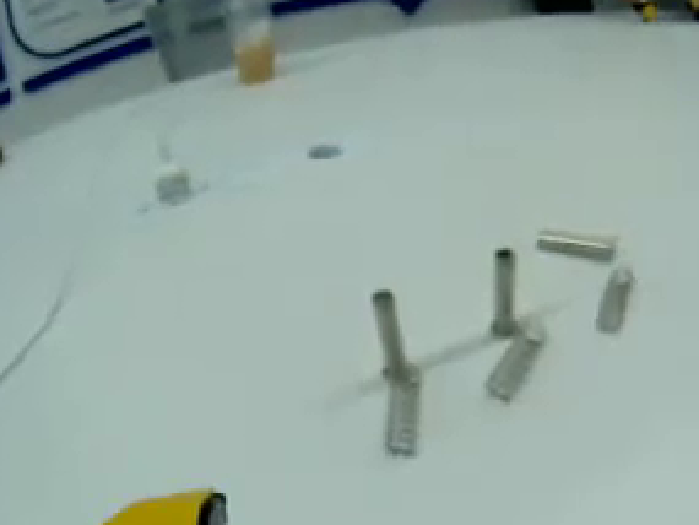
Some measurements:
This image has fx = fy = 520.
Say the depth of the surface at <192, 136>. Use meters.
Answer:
It's about 0.709 m away.
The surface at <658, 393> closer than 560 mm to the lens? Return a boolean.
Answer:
True
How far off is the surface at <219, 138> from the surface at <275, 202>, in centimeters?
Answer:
Best guess: 23.4 cm.
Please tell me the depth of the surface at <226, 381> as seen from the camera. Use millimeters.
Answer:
Around 319 mm.
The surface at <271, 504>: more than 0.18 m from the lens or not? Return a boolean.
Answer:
True
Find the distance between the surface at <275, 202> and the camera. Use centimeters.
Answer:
It's about 49.9 cm away.
